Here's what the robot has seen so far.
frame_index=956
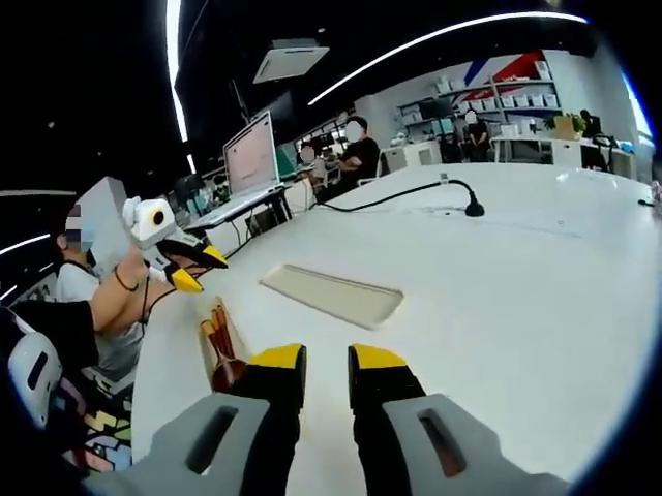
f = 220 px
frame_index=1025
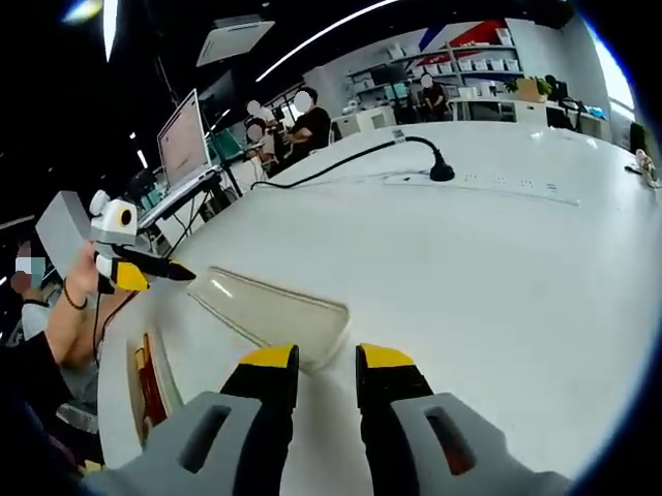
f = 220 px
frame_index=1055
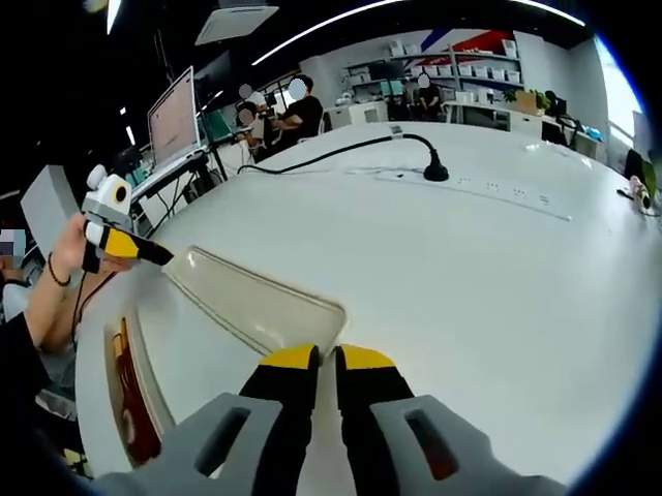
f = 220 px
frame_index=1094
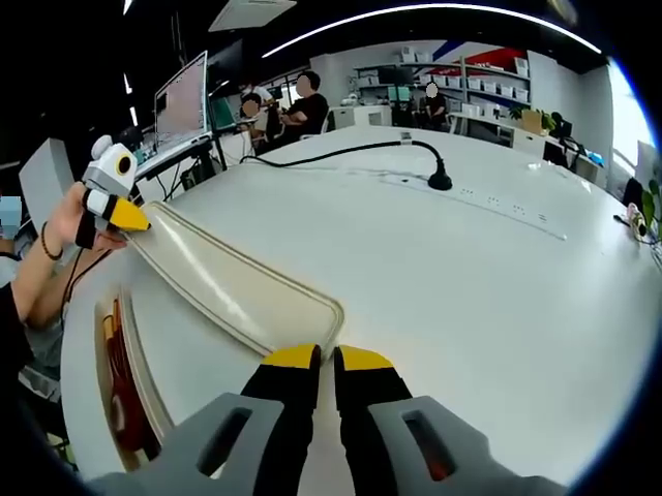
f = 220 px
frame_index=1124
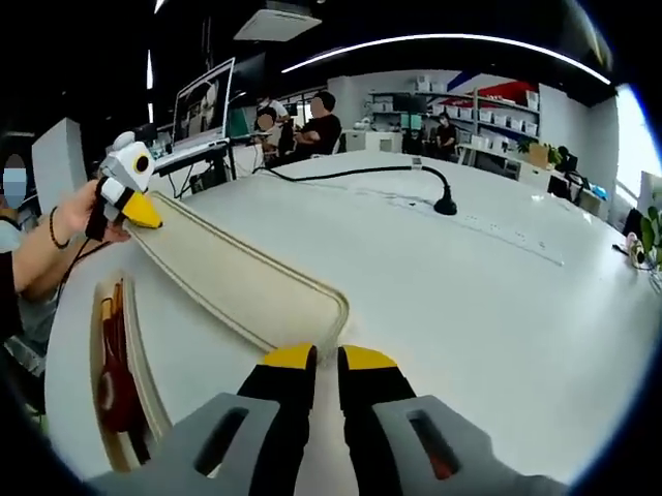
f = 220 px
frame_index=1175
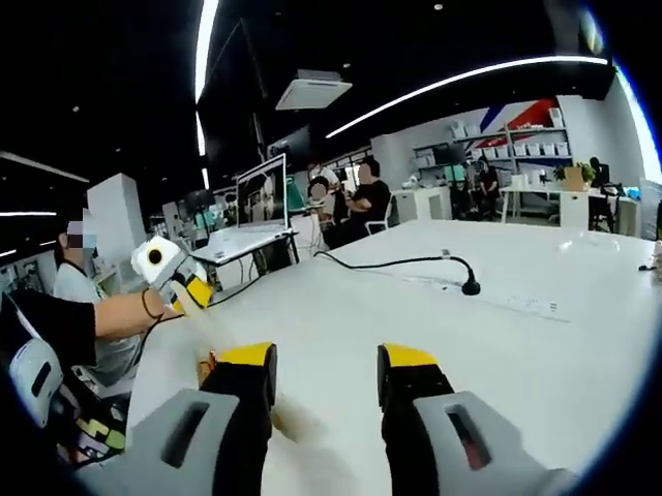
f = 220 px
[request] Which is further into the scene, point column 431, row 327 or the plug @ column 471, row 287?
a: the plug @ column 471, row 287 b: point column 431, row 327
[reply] a
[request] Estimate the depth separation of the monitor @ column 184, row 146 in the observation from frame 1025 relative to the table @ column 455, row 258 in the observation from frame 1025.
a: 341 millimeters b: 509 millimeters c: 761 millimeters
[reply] a
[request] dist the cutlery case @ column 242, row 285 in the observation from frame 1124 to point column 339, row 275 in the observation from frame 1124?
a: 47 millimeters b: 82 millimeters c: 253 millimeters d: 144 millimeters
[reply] b
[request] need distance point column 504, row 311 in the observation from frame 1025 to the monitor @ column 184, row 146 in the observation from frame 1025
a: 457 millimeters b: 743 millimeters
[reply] b
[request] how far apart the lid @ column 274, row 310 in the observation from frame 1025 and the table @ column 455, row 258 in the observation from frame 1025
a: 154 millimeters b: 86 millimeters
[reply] a
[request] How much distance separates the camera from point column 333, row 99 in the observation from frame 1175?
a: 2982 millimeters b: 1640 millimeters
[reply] a
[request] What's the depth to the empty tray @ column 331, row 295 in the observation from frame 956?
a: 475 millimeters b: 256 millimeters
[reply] b
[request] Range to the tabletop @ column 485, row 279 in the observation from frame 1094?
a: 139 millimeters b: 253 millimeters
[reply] a
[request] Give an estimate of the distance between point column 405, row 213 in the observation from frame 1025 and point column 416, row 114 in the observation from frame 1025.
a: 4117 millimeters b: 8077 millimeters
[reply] a
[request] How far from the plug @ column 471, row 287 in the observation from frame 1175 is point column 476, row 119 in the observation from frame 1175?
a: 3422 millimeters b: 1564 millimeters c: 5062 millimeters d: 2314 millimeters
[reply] c
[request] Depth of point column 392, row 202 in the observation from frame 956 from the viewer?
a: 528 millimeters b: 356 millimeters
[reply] a
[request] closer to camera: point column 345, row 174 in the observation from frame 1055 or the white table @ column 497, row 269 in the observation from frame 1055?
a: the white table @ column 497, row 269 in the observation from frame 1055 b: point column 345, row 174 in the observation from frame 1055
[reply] a
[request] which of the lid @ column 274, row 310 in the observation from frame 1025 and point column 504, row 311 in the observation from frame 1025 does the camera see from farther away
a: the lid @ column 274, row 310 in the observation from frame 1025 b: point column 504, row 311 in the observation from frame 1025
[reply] a
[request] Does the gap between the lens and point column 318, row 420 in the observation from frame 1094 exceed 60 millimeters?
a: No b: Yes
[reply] b
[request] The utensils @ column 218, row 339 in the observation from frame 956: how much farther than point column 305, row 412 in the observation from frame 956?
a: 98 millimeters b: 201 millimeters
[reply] a
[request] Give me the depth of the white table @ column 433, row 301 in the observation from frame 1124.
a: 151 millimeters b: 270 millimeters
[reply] a
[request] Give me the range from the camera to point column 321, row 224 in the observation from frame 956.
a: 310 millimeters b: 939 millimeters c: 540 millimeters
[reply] c
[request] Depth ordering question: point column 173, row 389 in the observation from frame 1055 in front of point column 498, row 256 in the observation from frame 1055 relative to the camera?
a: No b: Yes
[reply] b
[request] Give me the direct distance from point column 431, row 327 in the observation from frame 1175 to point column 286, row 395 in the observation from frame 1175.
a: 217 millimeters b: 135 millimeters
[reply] a
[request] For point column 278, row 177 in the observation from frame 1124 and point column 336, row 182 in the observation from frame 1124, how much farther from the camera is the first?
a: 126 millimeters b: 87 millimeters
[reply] b
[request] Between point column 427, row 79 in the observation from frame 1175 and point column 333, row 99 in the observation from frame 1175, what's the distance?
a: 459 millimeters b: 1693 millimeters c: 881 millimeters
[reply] b
